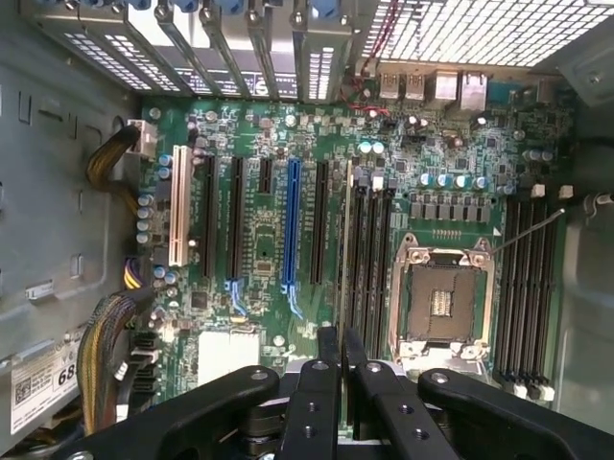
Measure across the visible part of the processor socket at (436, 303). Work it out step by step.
Physical span ≈ 7.8 cm
Edges: (390, 300), (491, 307)
Span in the image = √((491 - 390)² + (307 - 300)²) = 101 px
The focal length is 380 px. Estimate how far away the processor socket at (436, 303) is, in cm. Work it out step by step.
Depth = focal length × physical span / span in the image = 380 × 7.8 / 101 = 29.3 cm
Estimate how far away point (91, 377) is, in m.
0.20
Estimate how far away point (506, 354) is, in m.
0.29
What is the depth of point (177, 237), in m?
0.27
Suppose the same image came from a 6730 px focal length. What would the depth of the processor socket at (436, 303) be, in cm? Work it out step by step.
Depth = focal length × physical span / span in the image = 6730 × 7.8 / 101 = 519.7 cm
